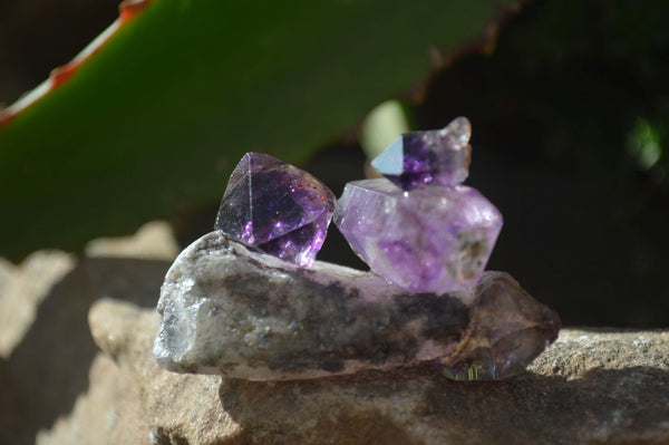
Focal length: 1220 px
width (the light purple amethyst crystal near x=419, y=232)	1.5 cm
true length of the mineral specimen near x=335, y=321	5.9 cm
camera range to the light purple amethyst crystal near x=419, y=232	17.6 cm
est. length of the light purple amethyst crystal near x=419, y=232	2.3 cm
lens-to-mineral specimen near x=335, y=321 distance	18.0 cm
